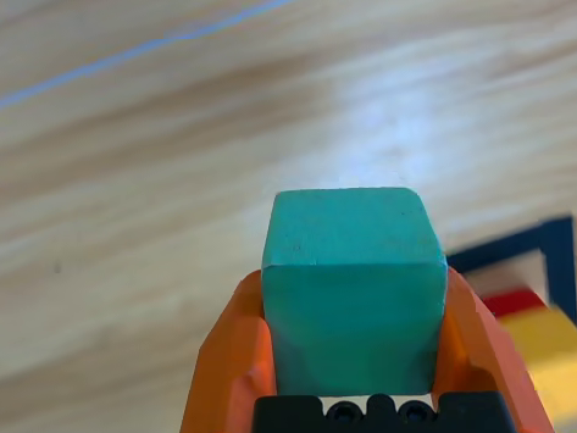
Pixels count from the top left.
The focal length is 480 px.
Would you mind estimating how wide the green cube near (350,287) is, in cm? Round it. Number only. 4
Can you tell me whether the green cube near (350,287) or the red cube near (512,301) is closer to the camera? green cube
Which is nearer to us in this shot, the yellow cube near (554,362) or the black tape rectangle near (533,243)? yellow cube
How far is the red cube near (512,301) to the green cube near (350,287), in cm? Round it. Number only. 21
